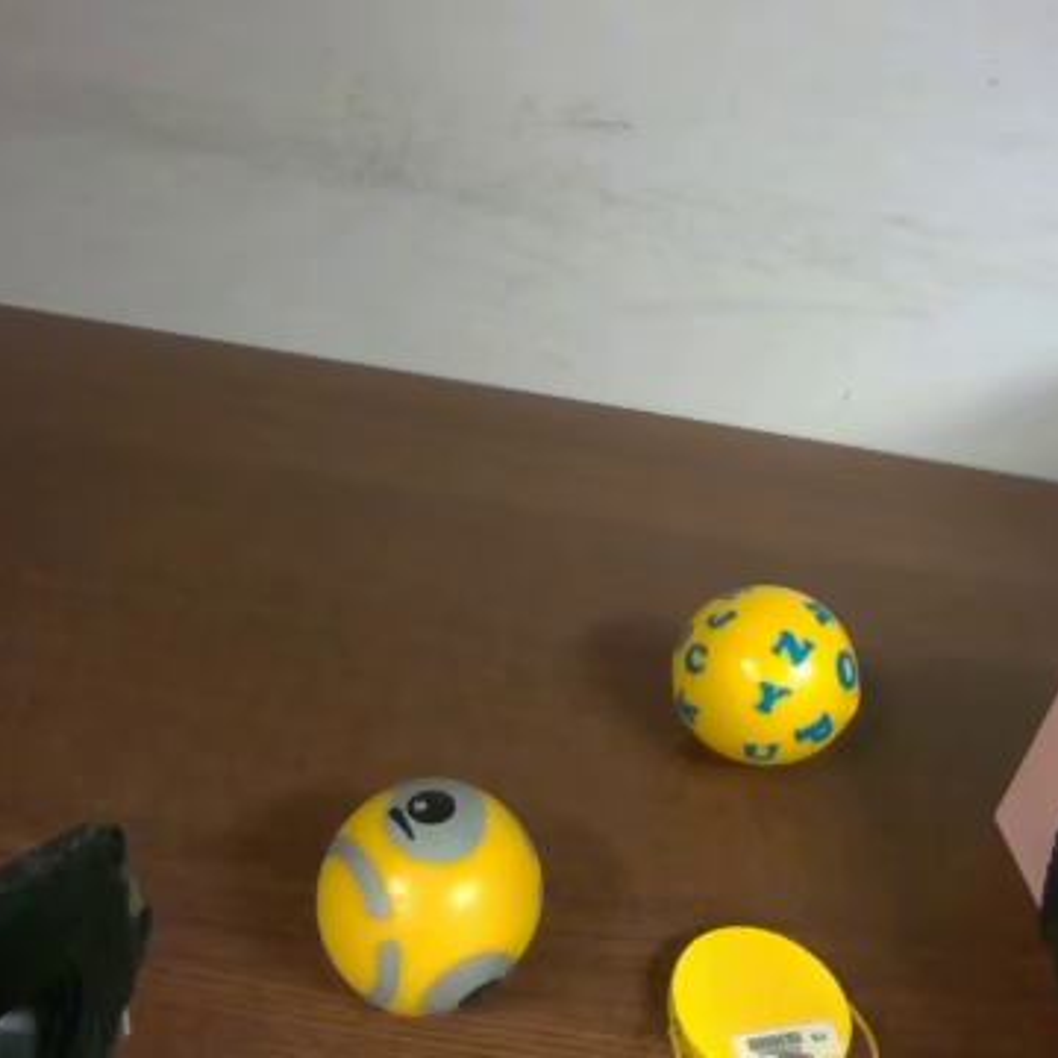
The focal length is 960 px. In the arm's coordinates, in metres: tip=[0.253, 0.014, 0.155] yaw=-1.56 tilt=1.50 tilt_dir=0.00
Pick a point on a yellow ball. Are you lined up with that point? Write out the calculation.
Yellow ball: pixel (765, 665)
Where the gripper would land, going straight down: below the picture
Offset right in the picture ≈ 0.074 m
Offset up in the picture ≈ 0.187 m
Picture right, in the arm's axes = (cos(yaw), sin(yaw)) = (cos(-1.56), sin(-1.56)) = (0.011, -1.000)
Picture up, in the arm's axes = (-sin(yaw), cos(yaw)) = (1.000, 0.011)
Move = offset right × picture right + offset up × picture up = 0.074 × (0.011, -1.000) + 0.187 × (1.000, 0.011) = (0.188, -0.072) m
New position = tip + move = (0.253, 0.014) + (0.188, -0.072) = (0.441, -0.058) m
Distance to move = √(0.188² + (-0.072)²) = 0.201 m
Lined up (within 0.02 m)? 0.201 ≥ 0.02, so no
